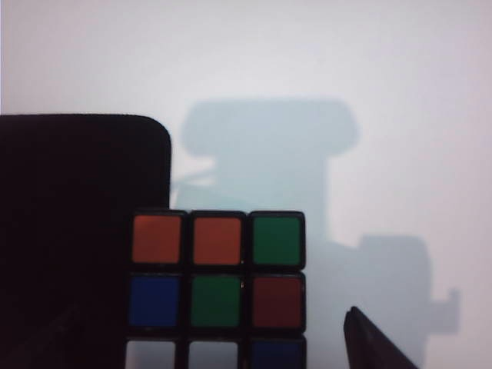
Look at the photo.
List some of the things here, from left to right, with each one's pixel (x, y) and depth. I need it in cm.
- black mouse pad: [71, 186]; 16.6 cm
- rubik's cube: [207, 289]; 10.8 cm

